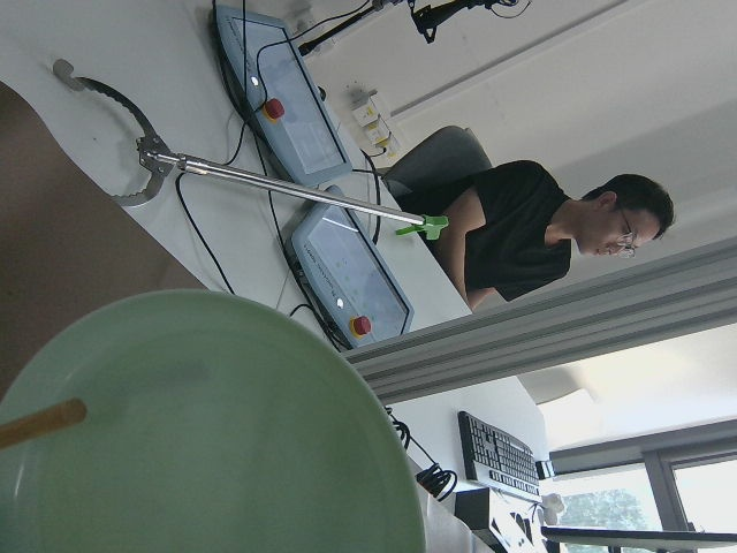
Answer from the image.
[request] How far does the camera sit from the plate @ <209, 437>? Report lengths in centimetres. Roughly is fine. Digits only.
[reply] 21
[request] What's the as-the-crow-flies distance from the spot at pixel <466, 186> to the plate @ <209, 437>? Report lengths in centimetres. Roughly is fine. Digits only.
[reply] 146
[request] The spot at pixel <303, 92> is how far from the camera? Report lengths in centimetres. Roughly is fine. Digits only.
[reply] 94
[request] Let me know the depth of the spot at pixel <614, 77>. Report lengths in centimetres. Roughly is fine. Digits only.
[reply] 215
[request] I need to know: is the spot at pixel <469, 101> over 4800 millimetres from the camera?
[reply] no
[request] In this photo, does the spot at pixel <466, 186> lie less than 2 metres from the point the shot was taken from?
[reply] yes
